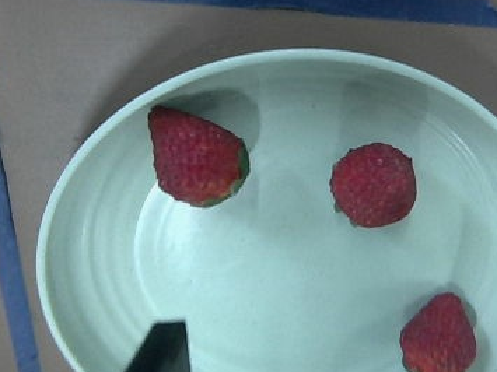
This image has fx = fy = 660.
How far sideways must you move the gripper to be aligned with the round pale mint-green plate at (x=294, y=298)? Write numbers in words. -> Thirty-two millimetres left
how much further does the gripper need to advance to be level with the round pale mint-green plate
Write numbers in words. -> One hundred twelve millimetres
